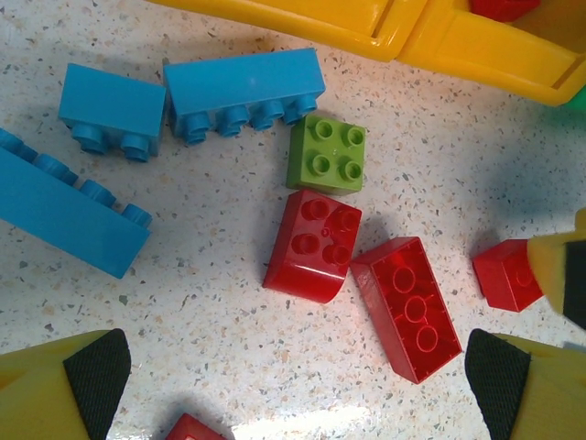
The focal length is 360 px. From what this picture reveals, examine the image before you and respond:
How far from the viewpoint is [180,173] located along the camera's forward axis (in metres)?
0.16

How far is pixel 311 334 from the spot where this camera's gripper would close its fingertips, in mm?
86

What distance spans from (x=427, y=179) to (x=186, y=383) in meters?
0.17

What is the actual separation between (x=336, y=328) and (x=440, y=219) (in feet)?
0.29

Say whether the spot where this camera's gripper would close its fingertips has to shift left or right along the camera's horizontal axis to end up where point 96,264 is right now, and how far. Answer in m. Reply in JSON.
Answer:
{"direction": "left", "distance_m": 0.067}

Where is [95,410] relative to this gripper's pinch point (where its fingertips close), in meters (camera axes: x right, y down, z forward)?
(-0.046, 0.009, -0.014)

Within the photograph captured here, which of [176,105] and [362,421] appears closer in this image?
[176,105]

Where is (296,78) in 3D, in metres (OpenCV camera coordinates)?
(0.001, -0.059, 0.148)

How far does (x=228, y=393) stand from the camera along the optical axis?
0.16 meters

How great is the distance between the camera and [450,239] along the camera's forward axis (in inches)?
8.29

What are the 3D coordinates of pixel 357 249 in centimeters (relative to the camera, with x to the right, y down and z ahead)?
(3.4, 1.6, 18.8)

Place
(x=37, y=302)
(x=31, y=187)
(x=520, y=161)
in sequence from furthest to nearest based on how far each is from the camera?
1. (x=520, y=161)
2. (x=37, y=302)
3. (x=31, y=187)

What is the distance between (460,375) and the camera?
0.21 meters

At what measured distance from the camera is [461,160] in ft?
0.71

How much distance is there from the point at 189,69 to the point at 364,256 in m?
0.12

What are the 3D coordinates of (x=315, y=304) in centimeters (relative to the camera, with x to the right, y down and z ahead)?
(1.1, 4.3, 17.8)

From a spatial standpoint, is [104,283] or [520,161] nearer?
[104,283]

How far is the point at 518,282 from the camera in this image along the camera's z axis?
0.646 ft

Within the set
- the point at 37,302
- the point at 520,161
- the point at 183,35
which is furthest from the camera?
the point at 520,161

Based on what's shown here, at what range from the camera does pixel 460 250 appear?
0.21 m

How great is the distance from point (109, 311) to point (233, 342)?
54mm

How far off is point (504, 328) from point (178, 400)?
0.20 meters

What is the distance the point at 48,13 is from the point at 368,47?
137mm

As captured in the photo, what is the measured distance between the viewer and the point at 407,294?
175 millimetres

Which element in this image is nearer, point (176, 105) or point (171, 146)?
point (176, 105)

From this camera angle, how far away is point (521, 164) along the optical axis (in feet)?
0.77

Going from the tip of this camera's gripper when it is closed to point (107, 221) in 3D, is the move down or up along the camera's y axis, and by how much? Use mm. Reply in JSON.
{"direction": "up", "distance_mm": 34}
